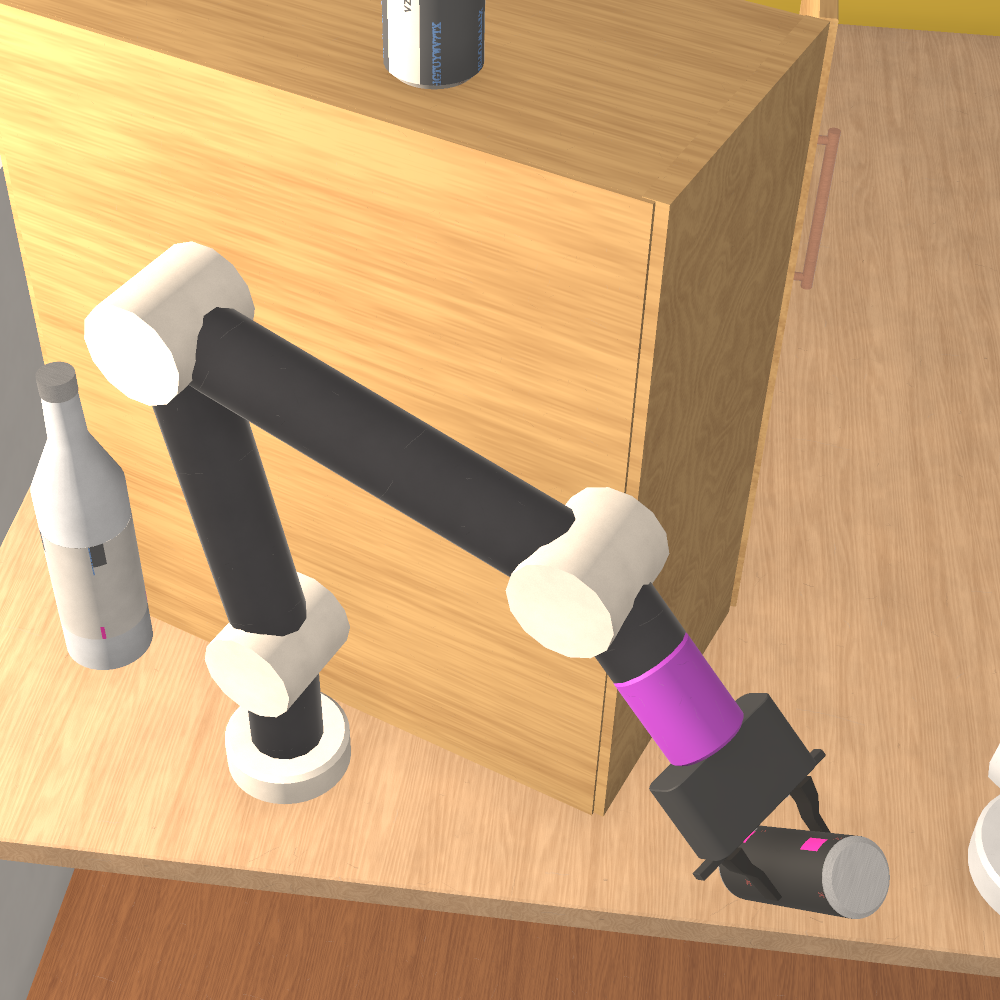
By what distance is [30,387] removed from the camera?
6.422 ft

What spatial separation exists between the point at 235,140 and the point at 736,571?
0.634 metres

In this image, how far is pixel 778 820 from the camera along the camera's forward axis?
1.336m

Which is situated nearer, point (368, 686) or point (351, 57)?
point (351, 57)

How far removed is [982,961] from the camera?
49.39 inches

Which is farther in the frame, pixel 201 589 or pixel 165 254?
pixel 201 589

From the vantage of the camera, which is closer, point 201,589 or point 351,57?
point 351,57

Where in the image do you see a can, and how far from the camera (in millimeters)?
[815,871], 1061 millimeters

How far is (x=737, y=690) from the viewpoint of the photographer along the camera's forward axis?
1.436 m

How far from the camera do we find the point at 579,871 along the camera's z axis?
4.249ft

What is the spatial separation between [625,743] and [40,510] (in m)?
0.507

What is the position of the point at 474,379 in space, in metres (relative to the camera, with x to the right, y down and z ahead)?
(-0.017, -0.081, 1.097)

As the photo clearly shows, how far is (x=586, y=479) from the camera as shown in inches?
43.38

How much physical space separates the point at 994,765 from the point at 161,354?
2.239 feet

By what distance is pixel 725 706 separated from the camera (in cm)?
108.0

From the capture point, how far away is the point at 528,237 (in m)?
0.999

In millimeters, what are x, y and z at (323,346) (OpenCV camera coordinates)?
(-124, -108, 1151)

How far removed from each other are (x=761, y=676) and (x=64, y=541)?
0.609 m
